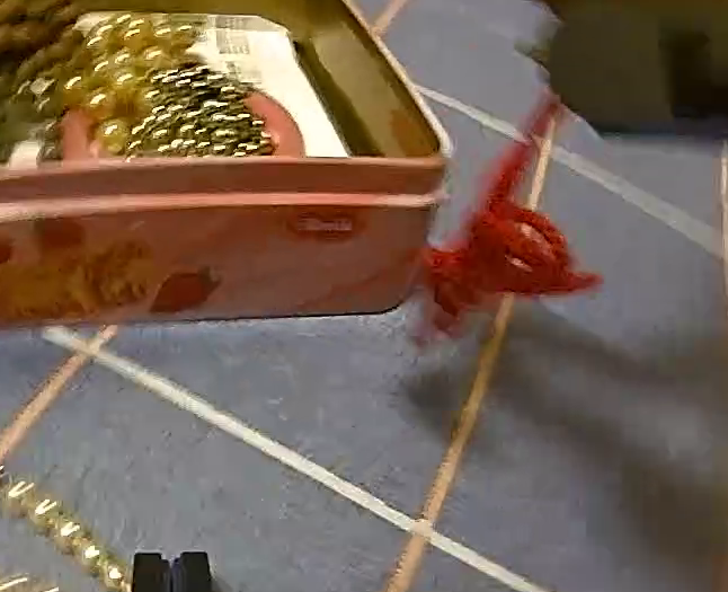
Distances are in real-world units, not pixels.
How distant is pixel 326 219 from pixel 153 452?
0.214 ft

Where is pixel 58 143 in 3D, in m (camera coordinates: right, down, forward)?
(-0.089, -0.048, 0.190)

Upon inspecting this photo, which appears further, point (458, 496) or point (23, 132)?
point (23, 132)

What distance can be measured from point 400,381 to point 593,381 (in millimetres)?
61

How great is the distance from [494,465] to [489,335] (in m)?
0.042

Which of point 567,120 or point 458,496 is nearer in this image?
point 458,496

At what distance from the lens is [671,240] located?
259 millimetres

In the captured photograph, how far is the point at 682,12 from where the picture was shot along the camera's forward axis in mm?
87

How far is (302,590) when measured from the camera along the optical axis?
13.1 centimetres

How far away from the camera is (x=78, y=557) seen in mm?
122

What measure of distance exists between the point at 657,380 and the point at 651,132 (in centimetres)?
12.2

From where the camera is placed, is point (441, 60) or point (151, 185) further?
point (441, 60)

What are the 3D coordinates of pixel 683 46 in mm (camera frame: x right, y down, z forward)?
(47, -35, 86)

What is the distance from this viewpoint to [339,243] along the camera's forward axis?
0.540 ft

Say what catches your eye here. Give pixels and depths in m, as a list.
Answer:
- red tassel (498, 261): 0.121 m
- pink tin box (40, 261): 0.141 m

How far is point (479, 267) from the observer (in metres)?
0.124

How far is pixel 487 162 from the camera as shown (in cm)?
25.7

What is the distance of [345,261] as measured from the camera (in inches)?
6.70
